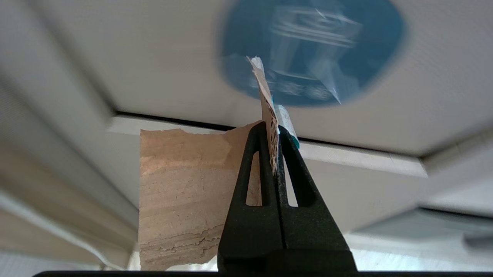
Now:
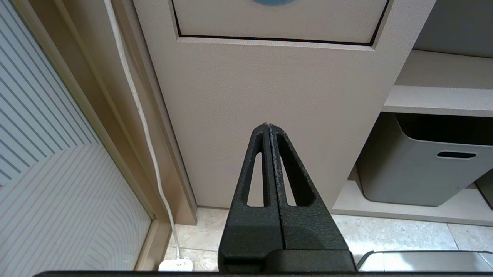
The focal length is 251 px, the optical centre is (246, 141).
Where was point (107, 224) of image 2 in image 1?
out of view
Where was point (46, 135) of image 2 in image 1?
out of view
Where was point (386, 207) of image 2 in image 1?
[365, 241]
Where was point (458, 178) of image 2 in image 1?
[448, 230]
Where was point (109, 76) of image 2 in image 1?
out of view
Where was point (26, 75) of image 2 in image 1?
out of view
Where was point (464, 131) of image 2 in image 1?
hidden
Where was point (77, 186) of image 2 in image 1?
out of view
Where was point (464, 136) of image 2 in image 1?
hidden
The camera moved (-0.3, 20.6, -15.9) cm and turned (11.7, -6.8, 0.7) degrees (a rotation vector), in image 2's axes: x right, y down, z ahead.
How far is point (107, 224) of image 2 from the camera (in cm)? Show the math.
In image 1: out of view, so can't triangulate
Depth by eye ≈ 54.5 cm
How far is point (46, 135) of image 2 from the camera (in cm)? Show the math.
In image 1: out of view, so can't triangulate
Depth by eye ≈ 37.7 cm
